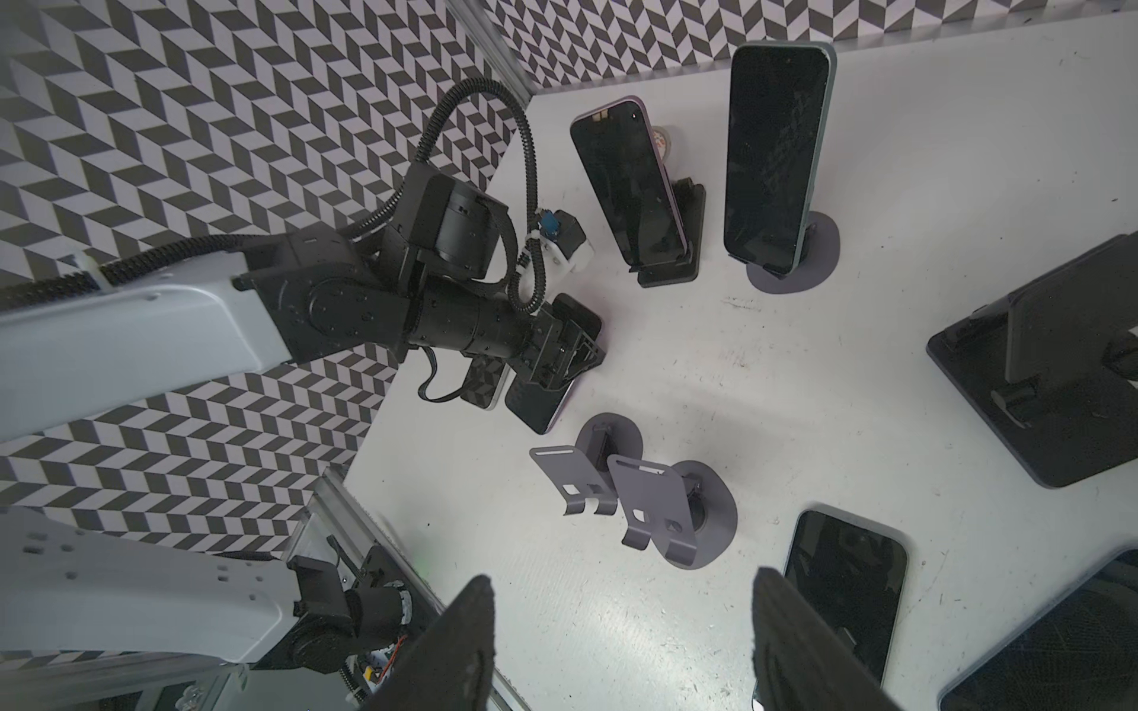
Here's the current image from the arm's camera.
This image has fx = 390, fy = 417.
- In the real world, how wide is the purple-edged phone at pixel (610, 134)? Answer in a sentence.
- I'd estimate 6.8 centimetres.
